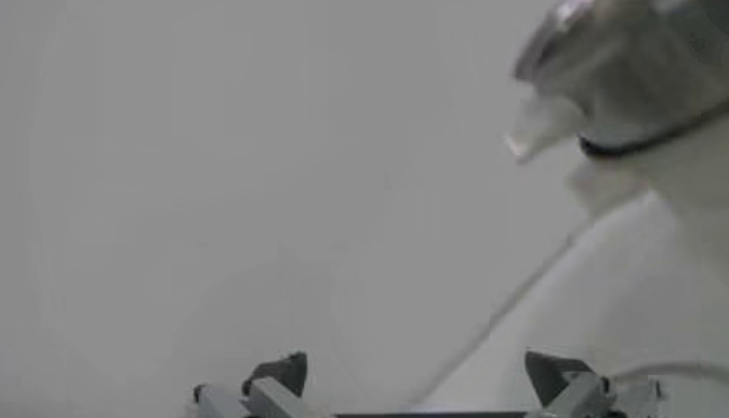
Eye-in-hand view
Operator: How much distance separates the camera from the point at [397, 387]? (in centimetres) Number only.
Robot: 71.4
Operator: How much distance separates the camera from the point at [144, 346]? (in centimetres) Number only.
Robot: 71.9
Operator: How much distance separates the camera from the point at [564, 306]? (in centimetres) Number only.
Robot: 56.6
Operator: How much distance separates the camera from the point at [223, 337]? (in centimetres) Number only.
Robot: 71.2
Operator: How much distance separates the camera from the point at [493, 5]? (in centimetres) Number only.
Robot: 62.4
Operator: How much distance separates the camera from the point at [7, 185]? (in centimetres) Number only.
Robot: 69.1
